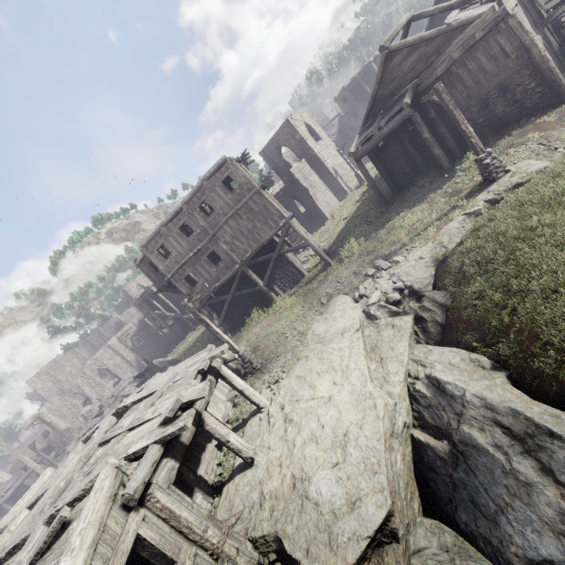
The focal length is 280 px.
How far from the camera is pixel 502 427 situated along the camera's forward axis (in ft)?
18.7

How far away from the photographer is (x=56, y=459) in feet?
130

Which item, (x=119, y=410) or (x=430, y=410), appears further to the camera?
(x=119, y=410)

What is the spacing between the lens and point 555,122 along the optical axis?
44.6ft

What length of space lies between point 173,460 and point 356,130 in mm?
49797

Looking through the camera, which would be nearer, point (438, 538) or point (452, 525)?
point (438, 538)

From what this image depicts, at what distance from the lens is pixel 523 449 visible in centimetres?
532

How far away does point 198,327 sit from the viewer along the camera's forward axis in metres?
41.5

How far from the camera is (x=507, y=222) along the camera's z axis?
8.80 meters

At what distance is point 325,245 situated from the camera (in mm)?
25422

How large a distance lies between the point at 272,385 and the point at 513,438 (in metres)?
7.56

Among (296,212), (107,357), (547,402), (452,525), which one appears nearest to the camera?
(547,402)

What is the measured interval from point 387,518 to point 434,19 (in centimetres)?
3529

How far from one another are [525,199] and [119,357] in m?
53.1

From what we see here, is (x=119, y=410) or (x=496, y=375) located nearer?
(x=496, y=375)

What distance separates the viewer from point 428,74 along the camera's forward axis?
16.5m

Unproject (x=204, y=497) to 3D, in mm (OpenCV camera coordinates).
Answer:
(-2344, 6450, 8477)

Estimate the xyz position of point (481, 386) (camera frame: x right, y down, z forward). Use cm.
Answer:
(456, 238, 648)

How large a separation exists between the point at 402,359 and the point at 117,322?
78.9 metres

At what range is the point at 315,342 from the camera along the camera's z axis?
501 inches

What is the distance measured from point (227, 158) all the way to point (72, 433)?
46982mm

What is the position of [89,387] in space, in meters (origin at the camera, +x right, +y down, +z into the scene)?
(-29.85, 16.19, 43.72)

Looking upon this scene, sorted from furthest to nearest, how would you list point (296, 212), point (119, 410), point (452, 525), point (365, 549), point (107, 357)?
point (107, 357) → point (296, 212) → point (119, 410) → point (452, 525) → point (365, 549)
